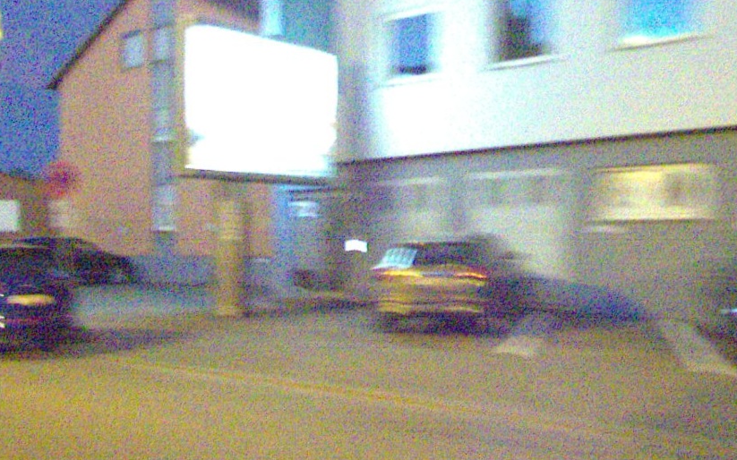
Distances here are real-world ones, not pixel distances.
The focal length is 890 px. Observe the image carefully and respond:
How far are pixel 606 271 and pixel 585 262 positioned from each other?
0.44m

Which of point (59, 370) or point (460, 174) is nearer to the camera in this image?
point (59, 370)

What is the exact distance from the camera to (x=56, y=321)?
42.6 feet

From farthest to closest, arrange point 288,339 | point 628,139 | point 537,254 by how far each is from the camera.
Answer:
point 537,254, point 628,139, point 288,339

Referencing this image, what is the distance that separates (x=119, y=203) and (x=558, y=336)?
2385 centimetres

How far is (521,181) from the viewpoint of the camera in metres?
17.0

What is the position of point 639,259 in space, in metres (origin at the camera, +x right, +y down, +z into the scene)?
(4.69, 0.51, 15.35)

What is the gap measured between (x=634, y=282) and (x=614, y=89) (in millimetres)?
3280

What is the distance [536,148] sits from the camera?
1677cm

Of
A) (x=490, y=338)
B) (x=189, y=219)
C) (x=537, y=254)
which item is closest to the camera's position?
(x=490, y=338)

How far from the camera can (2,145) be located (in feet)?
47.1

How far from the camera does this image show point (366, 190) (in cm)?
1955

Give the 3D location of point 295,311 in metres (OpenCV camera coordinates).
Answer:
(-1.41, 1.54, 17.25)

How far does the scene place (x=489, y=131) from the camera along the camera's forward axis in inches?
677

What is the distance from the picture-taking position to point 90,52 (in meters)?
34.4

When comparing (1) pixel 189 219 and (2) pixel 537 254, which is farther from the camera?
(1) pixel 189 219

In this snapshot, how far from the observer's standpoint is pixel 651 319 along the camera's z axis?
1439 centimetres

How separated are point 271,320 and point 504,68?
250 inches

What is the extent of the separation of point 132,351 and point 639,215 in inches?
342

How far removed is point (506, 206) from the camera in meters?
17.2

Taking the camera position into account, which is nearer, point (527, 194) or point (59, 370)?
point (59, 370)

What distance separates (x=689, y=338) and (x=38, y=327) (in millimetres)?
9058

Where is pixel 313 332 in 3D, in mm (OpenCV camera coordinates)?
(-847, 1564, 13972)
